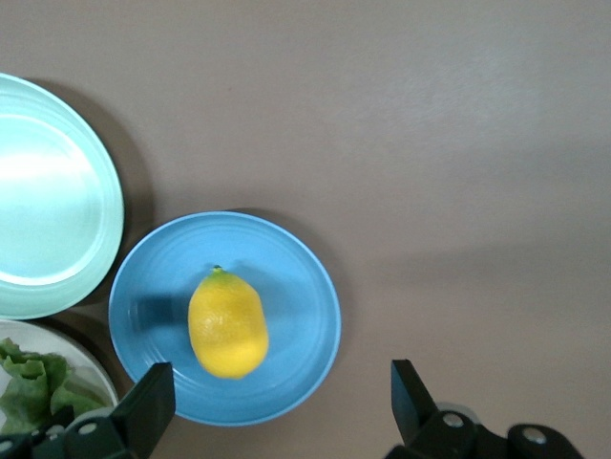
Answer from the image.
> If I flick the blue plate at pixel (159, 274) sideways toward whichever left-or-right border of the image is farthest, does it go left or right? Return JSON.
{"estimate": "right"}
> Which direction in the picture, left or right, would the lemon at pixel (227, 329) travel if it were pushed directly toward the gripper? Return JSON.
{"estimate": "right"}
> From the camera's view, which of left or right makes the statement 'the wrinkled dark green lettuce leaf at pixel (41, 387) lies to the ___ of the lemon at pixel (227, 329)' true? Return JSON.
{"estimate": "left"}
